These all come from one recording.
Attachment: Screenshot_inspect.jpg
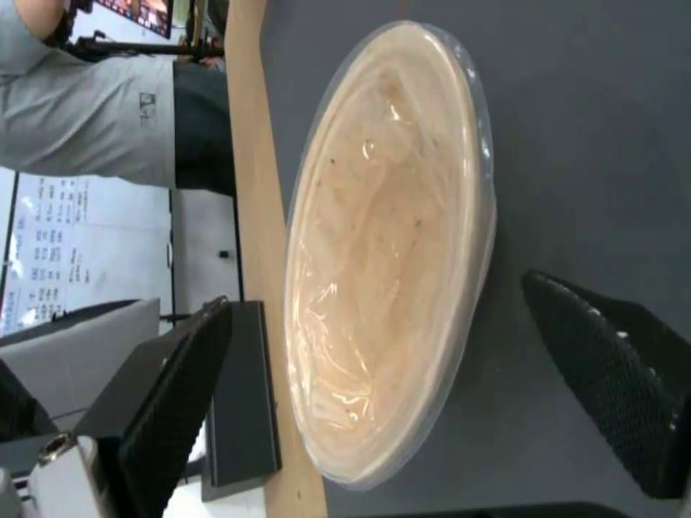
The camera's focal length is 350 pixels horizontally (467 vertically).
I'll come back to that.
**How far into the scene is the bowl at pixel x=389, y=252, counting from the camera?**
Close to 0.22 metres.

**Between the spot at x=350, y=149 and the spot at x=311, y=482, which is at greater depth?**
The more distant is the spot at x=311, y=482.

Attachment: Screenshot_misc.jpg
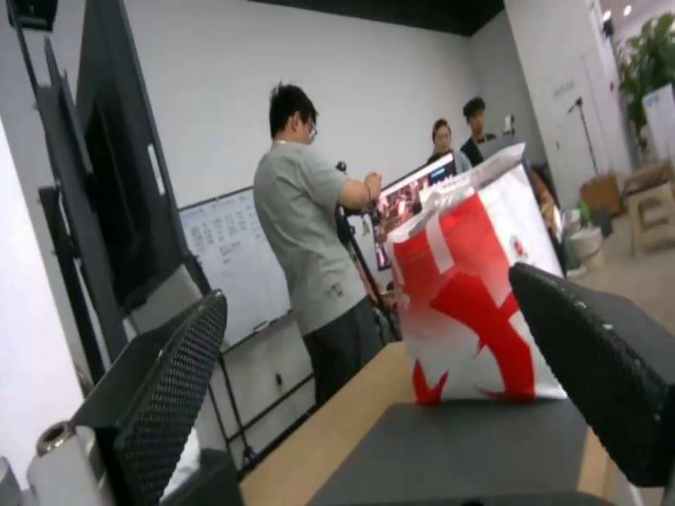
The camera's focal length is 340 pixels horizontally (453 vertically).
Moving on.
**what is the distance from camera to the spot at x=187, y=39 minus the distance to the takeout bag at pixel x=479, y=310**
By about 2.36 metres.

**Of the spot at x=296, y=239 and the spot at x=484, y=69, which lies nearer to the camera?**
The spot at x=296, y=239 is nearer.

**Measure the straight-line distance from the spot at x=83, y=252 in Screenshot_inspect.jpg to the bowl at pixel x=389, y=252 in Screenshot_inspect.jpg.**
Looks like 2.52 metres.

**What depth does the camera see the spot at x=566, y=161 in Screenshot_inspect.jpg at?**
Depth: 0.18 metres.

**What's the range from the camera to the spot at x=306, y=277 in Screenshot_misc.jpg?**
Roughly 1.39 metres from the viewpoint.

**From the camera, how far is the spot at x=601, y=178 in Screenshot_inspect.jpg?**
0.16 metres from the camera.

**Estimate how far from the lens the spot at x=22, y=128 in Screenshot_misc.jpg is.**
It's 2.13 metres away.

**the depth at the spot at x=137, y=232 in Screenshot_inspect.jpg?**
About 2.33 metres from the camera.

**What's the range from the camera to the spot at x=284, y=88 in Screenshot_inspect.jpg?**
Somewhere near 0.52 metres.

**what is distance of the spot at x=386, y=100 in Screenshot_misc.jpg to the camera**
That's 4.51 metres.

